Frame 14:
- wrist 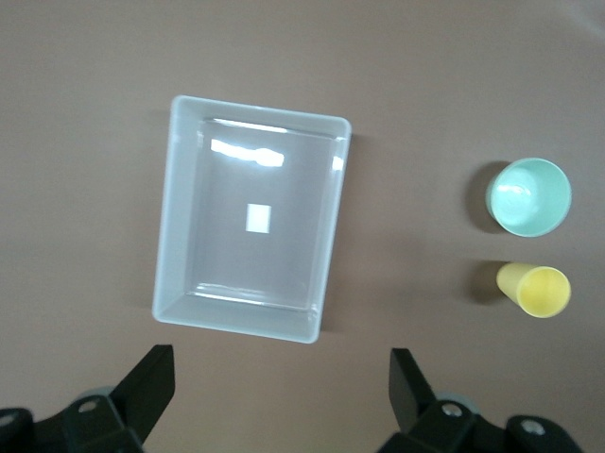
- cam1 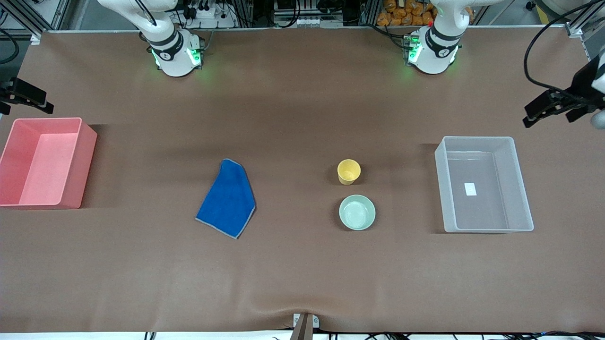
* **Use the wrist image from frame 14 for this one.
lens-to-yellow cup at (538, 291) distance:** 579 millimeters
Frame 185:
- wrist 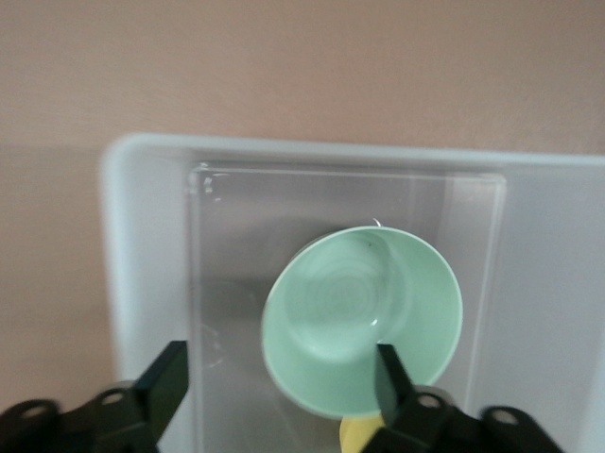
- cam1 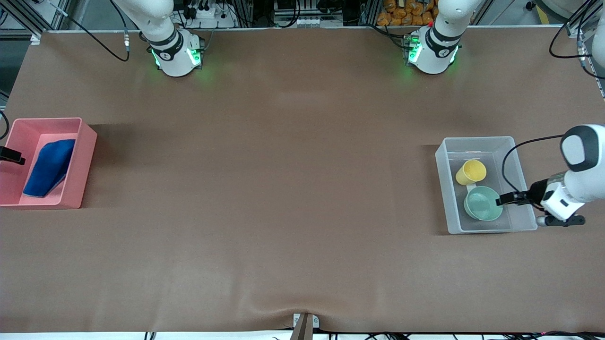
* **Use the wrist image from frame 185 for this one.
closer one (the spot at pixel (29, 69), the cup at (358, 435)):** The spot at pixel (29, 69)
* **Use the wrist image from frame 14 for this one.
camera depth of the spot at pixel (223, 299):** 629 millimeters
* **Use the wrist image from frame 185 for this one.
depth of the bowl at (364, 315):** 270 millimeters
